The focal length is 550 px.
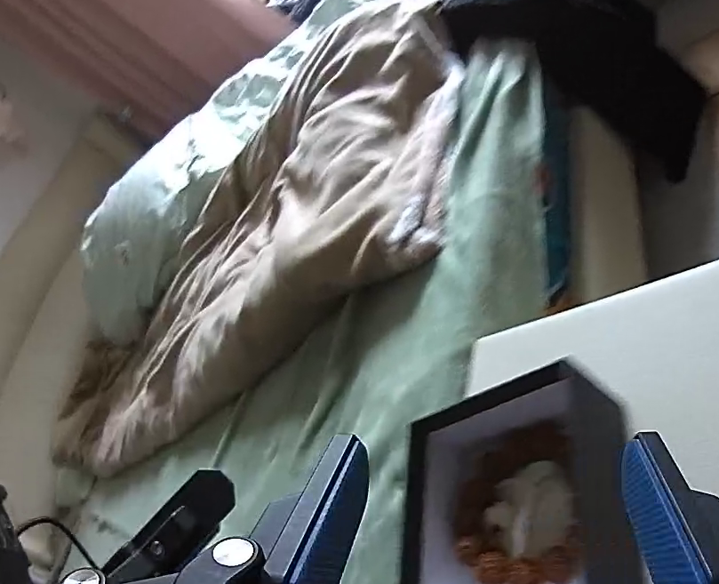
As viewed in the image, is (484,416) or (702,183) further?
(702,183)

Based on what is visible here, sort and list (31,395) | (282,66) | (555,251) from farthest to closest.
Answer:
(31,395)
(282,66)
(555,251)

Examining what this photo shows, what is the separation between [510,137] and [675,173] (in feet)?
1.65

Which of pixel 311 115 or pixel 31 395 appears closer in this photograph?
pixel 311 115

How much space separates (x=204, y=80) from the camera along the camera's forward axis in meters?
2.00

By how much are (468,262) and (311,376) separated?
0.678 ft

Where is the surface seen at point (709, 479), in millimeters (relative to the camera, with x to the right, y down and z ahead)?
(151, 85, 196)

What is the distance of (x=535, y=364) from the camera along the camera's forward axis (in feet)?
1.06

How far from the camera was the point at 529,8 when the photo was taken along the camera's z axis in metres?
0.69

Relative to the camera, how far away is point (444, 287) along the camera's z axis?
460mm

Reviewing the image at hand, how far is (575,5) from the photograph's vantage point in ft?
2.38

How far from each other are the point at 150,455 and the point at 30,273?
1.46 metres

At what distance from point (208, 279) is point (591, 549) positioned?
96.4cm

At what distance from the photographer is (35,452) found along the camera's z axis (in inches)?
64.87

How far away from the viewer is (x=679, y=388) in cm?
23.2

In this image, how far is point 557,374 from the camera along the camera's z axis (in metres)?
0.24

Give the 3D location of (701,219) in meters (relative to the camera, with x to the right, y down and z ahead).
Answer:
(0.562, -0.128, 0.780)

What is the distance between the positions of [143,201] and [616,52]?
43.48 inches

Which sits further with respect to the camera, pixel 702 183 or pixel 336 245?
pixel 702 183

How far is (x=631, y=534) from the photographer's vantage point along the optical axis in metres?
0.20

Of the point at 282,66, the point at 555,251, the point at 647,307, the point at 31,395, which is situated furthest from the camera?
the point at 31,395

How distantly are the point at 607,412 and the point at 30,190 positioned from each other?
2524 millimetres

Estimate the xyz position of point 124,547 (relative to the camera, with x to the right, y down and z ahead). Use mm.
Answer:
(-82, 81, 156)
